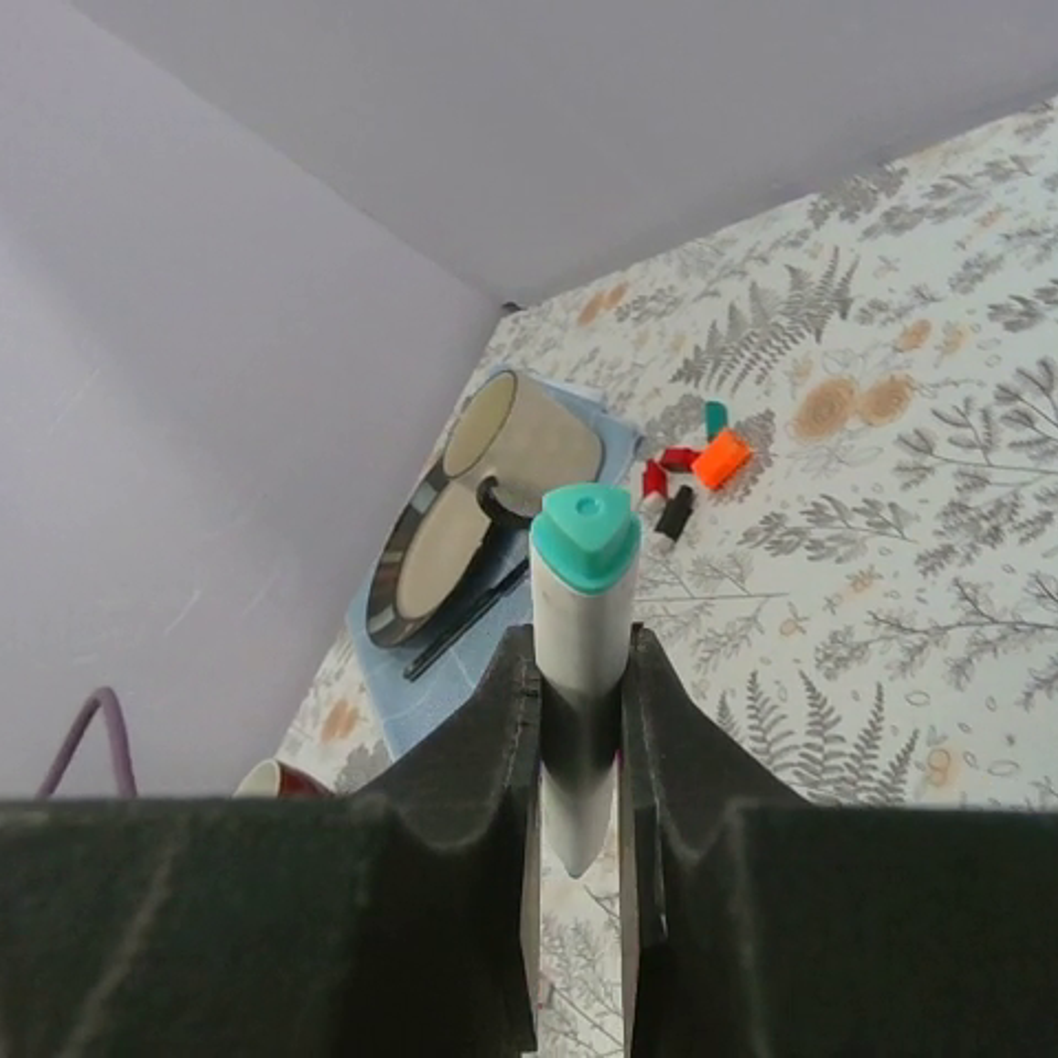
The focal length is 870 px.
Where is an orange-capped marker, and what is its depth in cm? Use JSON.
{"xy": [724, 457], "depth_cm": 49.2}
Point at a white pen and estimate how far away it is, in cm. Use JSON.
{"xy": [587, 527], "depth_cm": 10.6}
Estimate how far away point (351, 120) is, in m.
0.778
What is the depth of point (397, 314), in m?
0.978
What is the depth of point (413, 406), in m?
0.993
